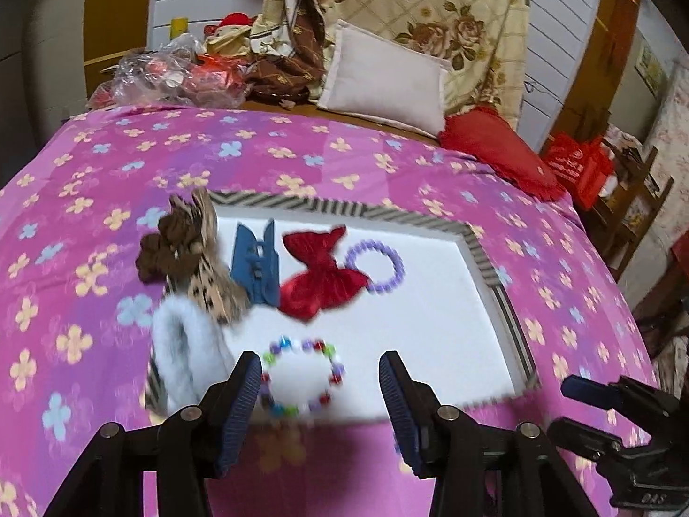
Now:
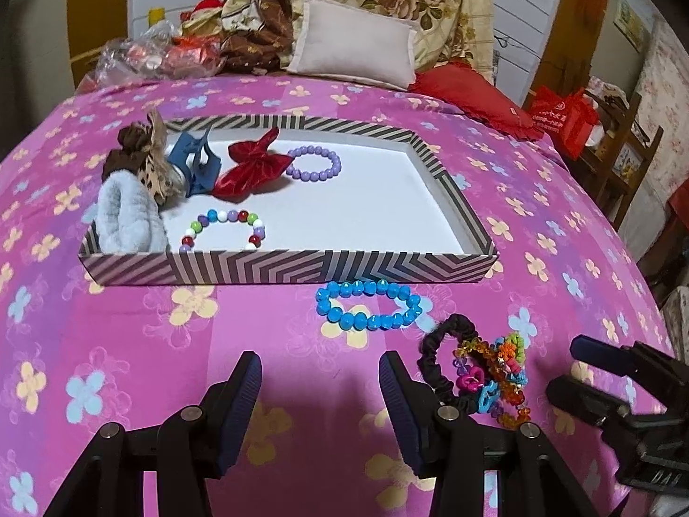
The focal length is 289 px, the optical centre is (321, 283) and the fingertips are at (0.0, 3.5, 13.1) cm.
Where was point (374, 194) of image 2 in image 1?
[436, 308]
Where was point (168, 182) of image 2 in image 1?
[232, 302]
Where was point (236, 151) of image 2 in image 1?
[298, 248]
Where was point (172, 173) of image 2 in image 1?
[235, 288]
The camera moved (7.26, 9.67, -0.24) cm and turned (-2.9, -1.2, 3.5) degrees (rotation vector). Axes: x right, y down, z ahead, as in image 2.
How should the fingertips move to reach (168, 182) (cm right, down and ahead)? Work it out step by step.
Match in image 1: (232, 302)
Lens distortion: too large to triangulate
Estimated depth: about 21.8 cm
Right of the camera: about -13.5 cm
Down from the camera: about -8.9 cm
From the fingertips = (right, down, depth) - fingertips = (-13.5, -8.9, 21.8) - (0.0, 3.5, 13.1) = (-13.5, -12.4, 8.7) cm
Would the fingertips close on that exact spot? no
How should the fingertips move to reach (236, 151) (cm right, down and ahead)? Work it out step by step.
Match in image 1: (298, 248)
Lens distortion: too large to triangulate
Estimated depth: about 28.5 cm
Right of the camera: about -9.4 cm
Down from the camera: about -14.5 cm
From the fingertips = (right, down, depth) - fingertips = (-9.4, -14.5, 28.5) - (0.0, 3.5, 13.1) = (-9.4, -18.0, 15.4) cm
Would the fingertips close on that exact spot? no
